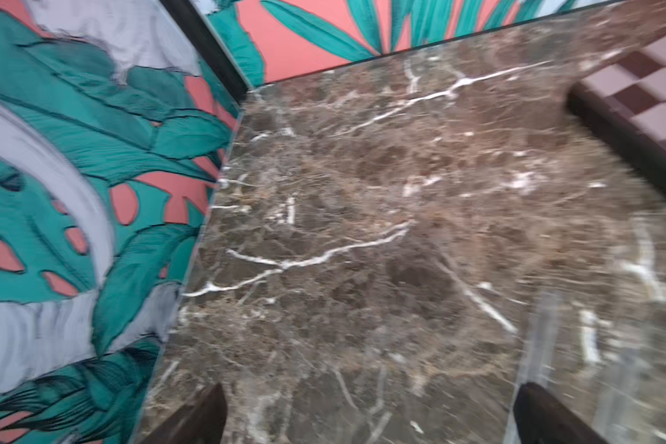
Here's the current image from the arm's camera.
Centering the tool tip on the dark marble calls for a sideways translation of 5.9 centimeters to the right.
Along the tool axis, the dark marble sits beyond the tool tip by 25.1 centimeters.
